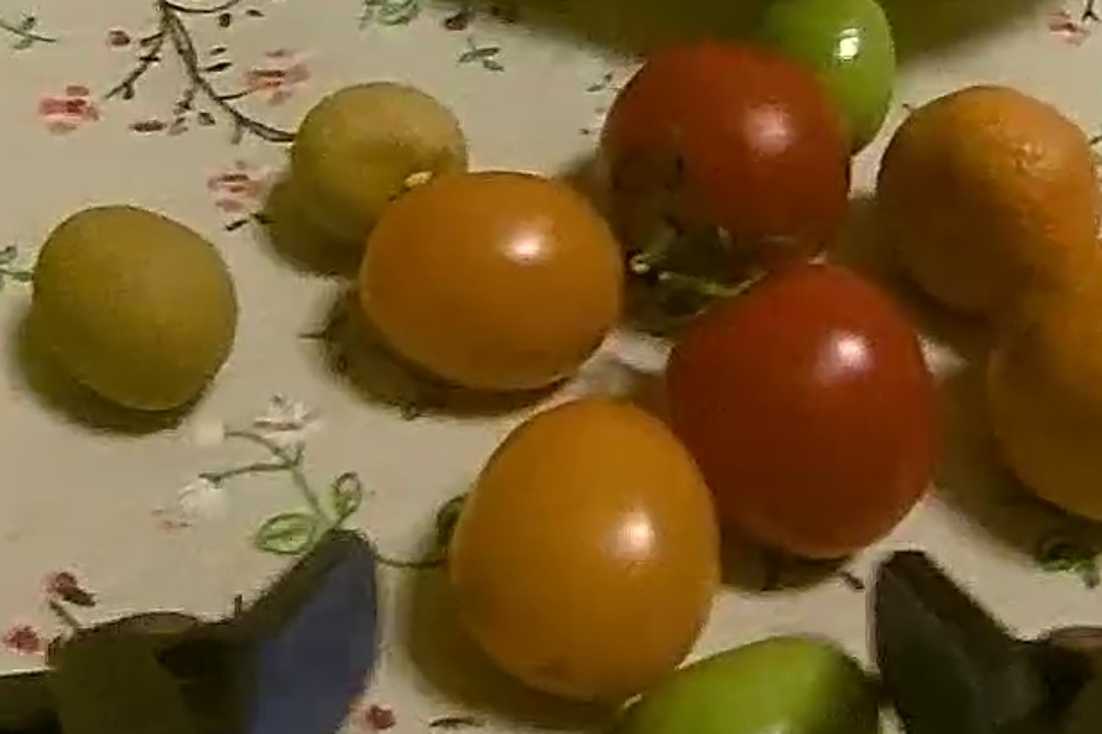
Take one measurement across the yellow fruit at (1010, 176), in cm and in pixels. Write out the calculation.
Actual size ≈ 3.6 cm
Edges: (895, 251), (1082, 131)
Size in the image = sqrt((1082 - 895)^2 + (251 - 131)^2) = 222 px
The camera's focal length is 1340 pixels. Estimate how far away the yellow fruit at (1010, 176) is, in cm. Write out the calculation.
Distance from the camera = focal length * actual size / size in the image = 1340 * 3.6 / 222 = 21.7 cm
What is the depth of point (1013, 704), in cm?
10.4
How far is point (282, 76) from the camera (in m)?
0.218
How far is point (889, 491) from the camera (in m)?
0.170
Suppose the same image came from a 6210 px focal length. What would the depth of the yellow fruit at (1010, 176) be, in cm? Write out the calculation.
Distance from the camera = focal length * actual size / size in the image = 6210 * 3.6 / 222 = 100.7 cm
